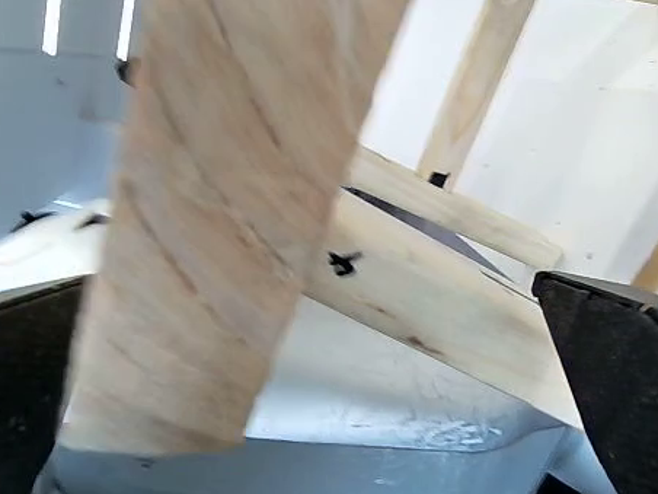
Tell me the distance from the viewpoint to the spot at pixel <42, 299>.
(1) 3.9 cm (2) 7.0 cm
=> 2
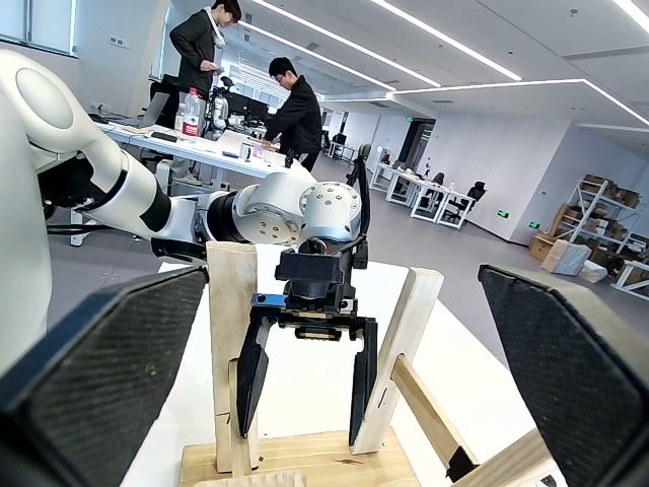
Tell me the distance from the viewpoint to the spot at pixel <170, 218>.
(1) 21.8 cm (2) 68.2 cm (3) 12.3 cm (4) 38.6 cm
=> 4
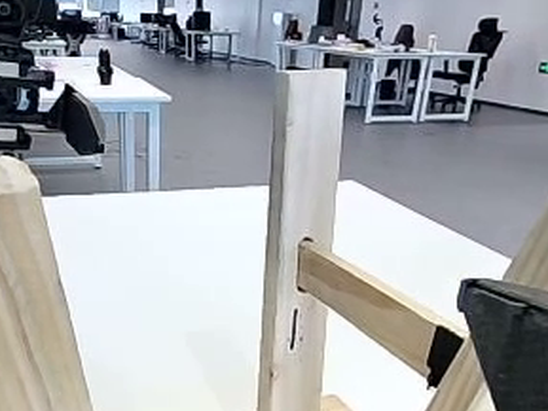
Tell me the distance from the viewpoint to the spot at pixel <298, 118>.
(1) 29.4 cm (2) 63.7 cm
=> 1
